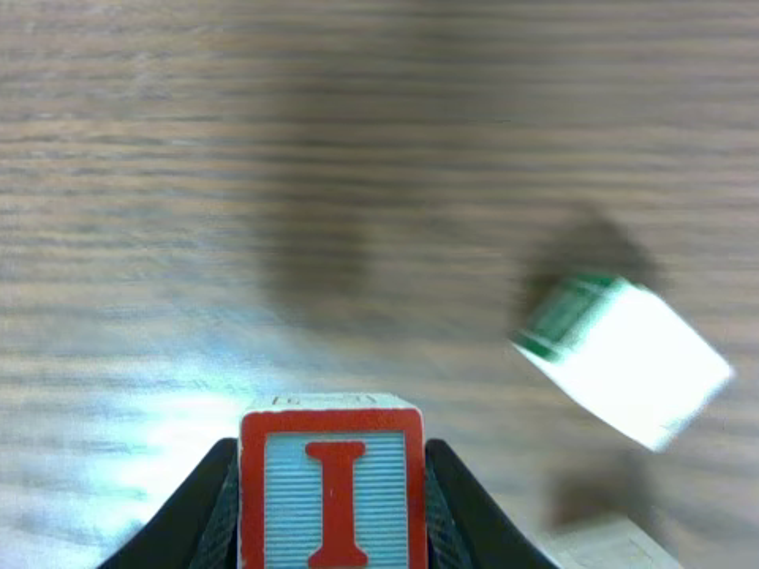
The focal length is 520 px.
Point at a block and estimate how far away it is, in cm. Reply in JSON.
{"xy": [332, 459], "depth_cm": 8.0}
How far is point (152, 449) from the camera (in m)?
0.16
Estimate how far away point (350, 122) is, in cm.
15.3
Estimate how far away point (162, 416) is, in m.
0.16
